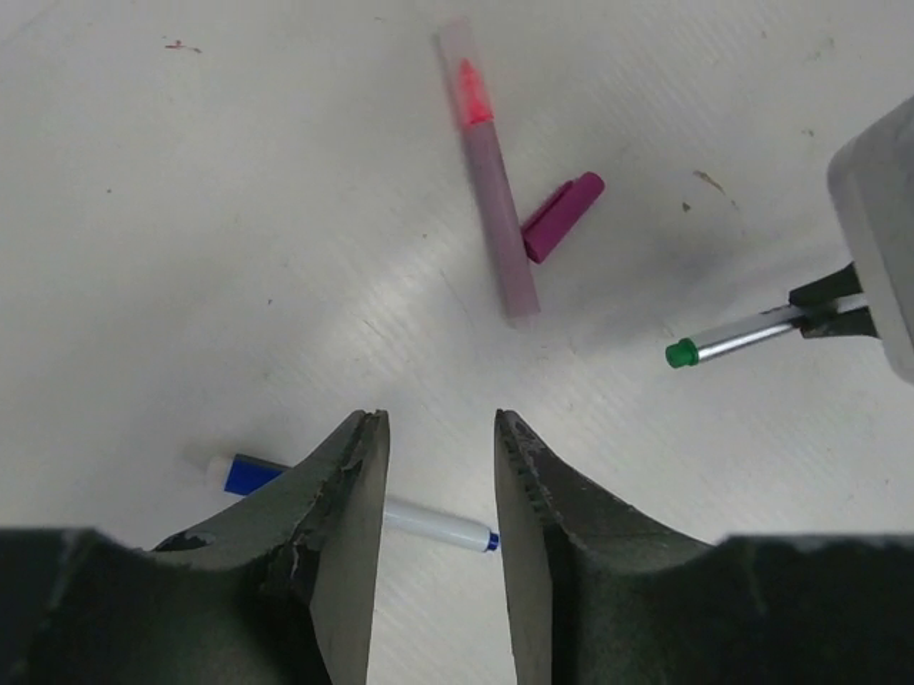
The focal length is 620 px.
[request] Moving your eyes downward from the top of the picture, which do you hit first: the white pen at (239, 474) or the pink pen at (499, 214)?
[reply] the pink pen
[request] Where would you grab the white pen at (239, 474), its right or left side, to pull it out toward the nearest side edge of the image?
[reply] left
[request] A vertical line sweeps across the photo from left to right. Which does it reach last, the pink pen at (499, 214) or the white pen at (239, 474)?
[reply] the pink pen
